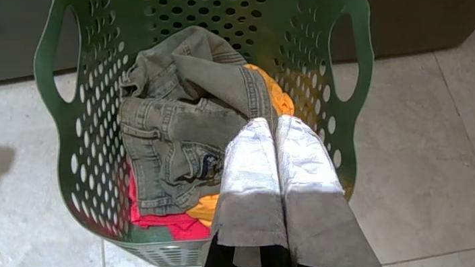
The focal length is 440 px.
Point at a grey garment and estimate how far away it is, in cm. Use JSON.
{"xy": [195, 95], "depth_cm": 61.2}
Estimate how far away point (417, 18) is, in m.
0.752
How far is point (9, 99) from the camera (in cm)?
74.8
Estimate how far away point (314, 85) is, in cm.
53.7
